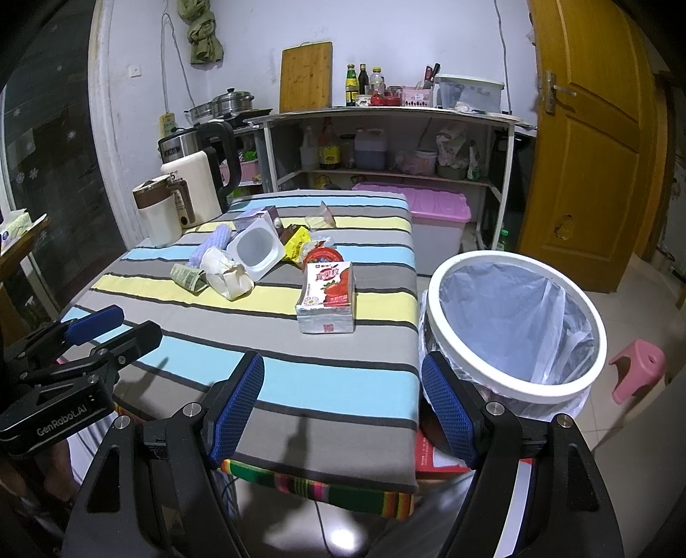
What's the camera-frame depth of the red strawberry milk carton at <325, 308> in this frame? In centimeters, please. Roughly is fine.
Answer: ~23 cm.
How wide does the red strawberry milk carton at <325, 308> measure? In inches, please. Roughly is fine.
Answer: ~2 in.
